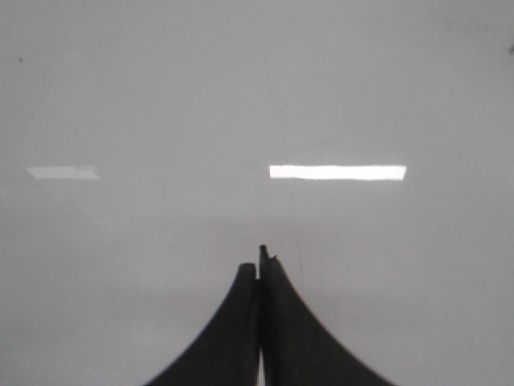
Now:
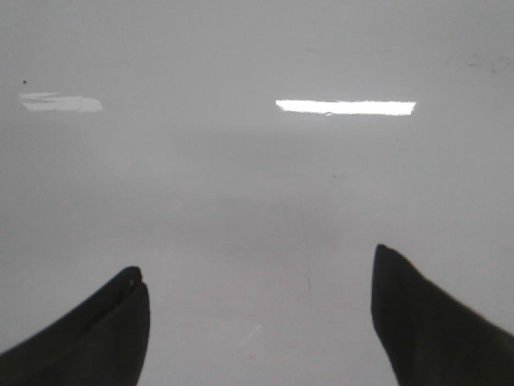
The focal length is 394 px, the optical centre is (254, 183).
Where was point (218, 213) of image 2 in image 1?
[207, 186]
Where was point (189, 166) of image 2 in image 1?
[179, 140]
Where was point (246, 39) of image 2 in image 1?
[235, 20]
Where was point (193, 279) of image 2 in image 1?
[179, 258]
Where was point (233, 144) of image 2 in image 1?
[222, 117]
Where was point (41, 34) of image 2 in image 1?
[43, 22]
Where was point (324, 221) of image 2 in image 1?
[313, 190]
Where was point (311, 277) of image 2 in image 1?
[302, 249]
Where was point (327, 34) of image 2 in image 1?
[309, 12]
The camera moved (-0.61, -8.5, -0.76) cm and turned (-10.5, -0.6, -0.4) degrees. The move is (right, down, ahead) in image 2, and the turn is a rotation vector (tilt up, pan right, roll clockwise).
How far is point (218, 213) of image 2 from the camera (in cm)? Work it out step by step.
Same point in image 1: (207, 186)
Lens distortion: small
With the camera's turn undone = (207, 186) rotated by (10.5, 0.6, 0.4) degrees = (211, 113)
Shift in y = 113 − 213 = -100 px
Pixels from centre = 113 − 183 = -70 px
Depth = (focal length × move down − pixels from centre × move ahead) / shift = (394 × (-8.5) − (-70) × (-0.76)) / (-100) = (-3349 − 53.2) / (-100) = -3402.2 / (-100) = 34.0 cm
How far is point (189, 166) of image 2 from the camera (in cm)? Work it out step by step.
Same point in image 1: (179, 140)
Lens distortion: small
With the camera's turn undone = (179, 140) rotated by (10.5, 0.6, 0.4) degrees = (181, 64)
Shift in y = 64 − 166 = -102 px
Pixels from centre = 64 − 183 = -119 px
Depth = (focal length × move down − pixels from centre × move ahead) / shift = (394 × (-8.5) − (-119) × (-0.76)) / (-102) = (-3349 − 90.44) / (-102) = -3439.44 / (-102) = 33.7 cm
